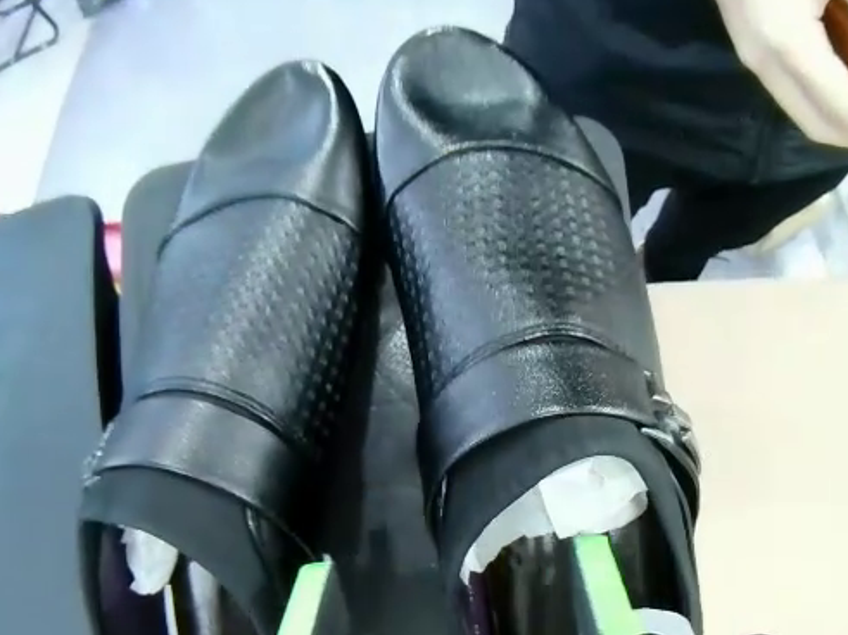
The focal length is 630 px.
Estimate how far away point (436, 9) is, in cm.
152.4
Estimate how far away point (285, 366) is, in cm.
17.7
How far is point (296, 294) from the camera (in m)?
0.186
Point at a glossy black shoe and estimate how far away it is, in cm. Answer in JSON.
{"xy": [520, 283], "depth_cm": 16.5}
